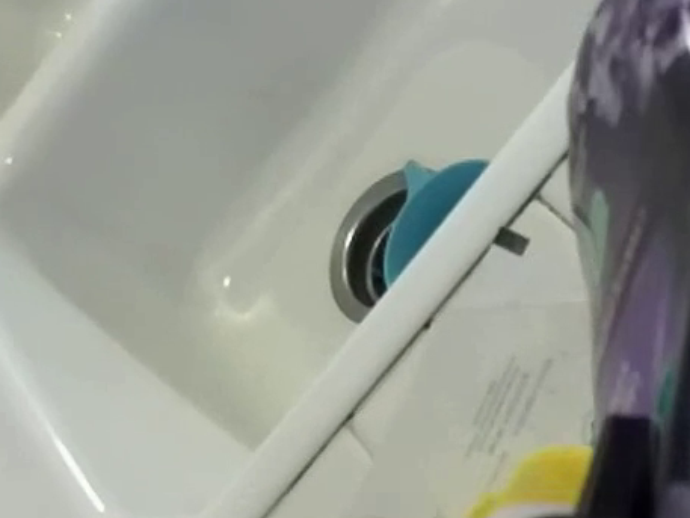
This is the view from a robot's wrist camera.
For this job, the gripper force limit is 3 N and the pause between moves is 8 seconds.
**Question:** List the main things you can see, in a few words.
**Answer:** White sink, metal drain, blue item, yellow item, shiny purple-and-grey item

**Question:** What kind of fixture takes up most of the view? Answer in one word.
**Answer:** Sink

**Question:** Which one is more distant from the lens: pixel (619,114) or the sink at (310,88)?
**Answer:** the sink at (310,88)

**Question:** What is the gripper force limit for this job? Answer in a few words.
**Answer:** 3 N

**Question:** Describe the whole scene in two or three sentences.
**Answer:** The view looks down at a tilted angle into a white sink with a round metal drain. A blue item with a rounded shape sits over part of the drain, partly hidden by the sink's edge. Outside the sink are a white surface with faint printing, something yellow at the bottom, and a shiny purple-and-grey item on the right.

